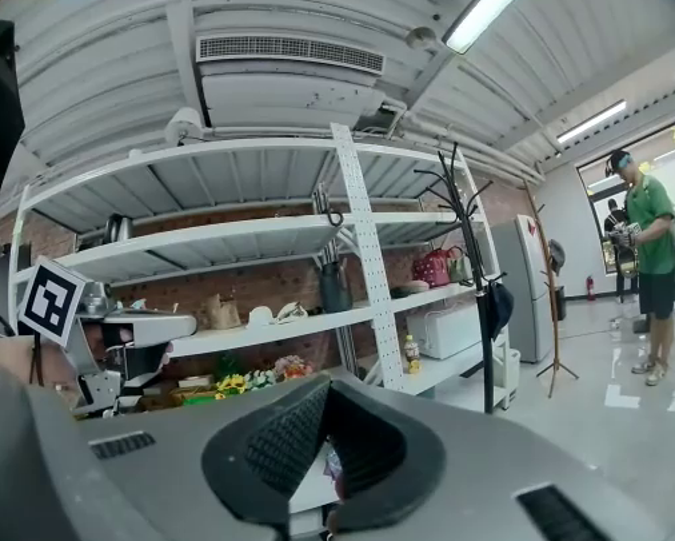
Tell me how far into the scene the surface at (302, 277) sits, measured from the camera.
A: 4930 millimetres B: 2655 millimetres C: 1429 millimetres
C
Checking: how far is the surface at (432, 259) from my camera right now?
A: 1173 millimetres B: 709 millimetres
A
From the viewpoint of this shot, is the surface at (228, 286) under 500 millimetres away?
A: No B: Yes
A
From where this photo was taken, how far away is the surface at (423, 368)?
A: 1004 millimetres B: 1781 millimetres C: 3162 millimetres
A
distance camera the surface at (304, 326)
A: 363 millimetres B: 731 millimetres
B
Does the surface at (503, 148) or the surface at (215, 154) sit farther from the camera?
A: the surface at (215, 154) B: the surface at (503, 148)
B
